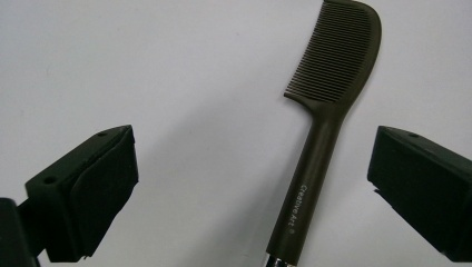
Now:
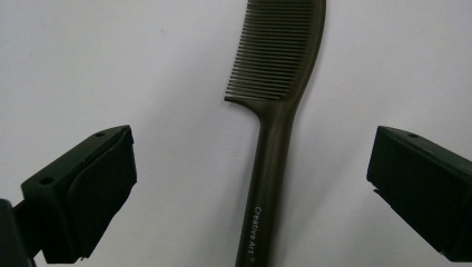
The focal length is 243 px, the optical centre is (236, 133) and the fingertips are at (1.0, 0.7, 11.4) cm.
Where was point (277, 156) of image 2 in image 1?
[324, 151]
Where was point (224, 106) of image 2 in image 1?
[281, 101]
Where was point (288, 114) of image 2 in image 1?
[340, 115]
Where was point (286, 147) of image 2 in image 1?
[333, 144]
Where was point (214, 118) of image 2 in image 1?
[270, 111]
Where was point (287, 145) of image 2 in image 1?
[334, 142]
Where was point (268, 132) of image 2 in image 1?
[319, 131]
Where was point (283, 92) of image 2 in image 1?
[338, 96]
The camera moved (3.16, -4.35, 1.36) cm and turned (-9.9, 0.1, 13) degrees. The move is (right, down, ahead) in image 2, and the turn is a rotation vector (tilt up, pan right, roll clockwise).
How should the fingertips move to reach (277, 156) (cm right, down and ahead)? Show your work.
Same point in image 1: (324, 151)
Lens distortion: small
Without the rotation = (324, 151) rotated by (9.9, -0.1, -13) degrees = (321, 89)
Shift in y = 89 − 156 = -67 px
Pixels from centre = 89 − 133 = -44 px
Depth = (focal length × move down − pixels from centre × move ahead) / shift = (243 × (-4.35) − (-44) × 1.36) / (-67) = (-1057.05 − (-59.84)) / (-67) = -997.21 / (-67) = 14.9 cm
Right of the camera = (x − centre x) × depth / focal length = (277 − 236) × 14.9 / 243 = 2.5 cm
Down from the camera = (y − centre y) × depth / focal length = (156 − 133) × 14.9 / 243 = 1.4 cm
Offset = (right, down, depth) − fingertips = (2.5, 1.4, 14.9) − (1.0, 0.7, 11.4) = (1.5, 0.7, 3.5) cm
Between the fingers? no
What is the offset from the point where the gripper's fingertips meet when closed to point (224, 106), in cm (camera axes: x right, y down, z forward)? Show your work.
Same point in image 1: (281, 101)
Lens distortion: small
Without the rotation = (281, 101) rotated by (9.9, -0.1, -13) degrees = (269, 47)
Shift in y = 47 − 106 = -59 px
Pixels from centre = 47 − 133 = -86 px
Depth = (focal length × move down − pixels from centre × move ahead) / shift = (243 × (-4.35) − (-86) × 1.36) / (-59) = (-1057.05 − (-116.96)) / (-59) = -940.09 / (-59) = 15.9 cm
Right of the camera = (x − centre x) × depth / focal length = (224 − 236) × 15.9 / 243 = -0.8 cm
Down from the camera = (y − centre y) × depth / focal length = (106 − 133) × 15.9 / 243 = -1.8 cm
Offset = (right, down, depth) − fingertips = (-0.8, -1.8, 15.9) − (1.0, 0.7, 11.4) = (-1.8, -2.5, 4.5) cm
Between the fingers? no
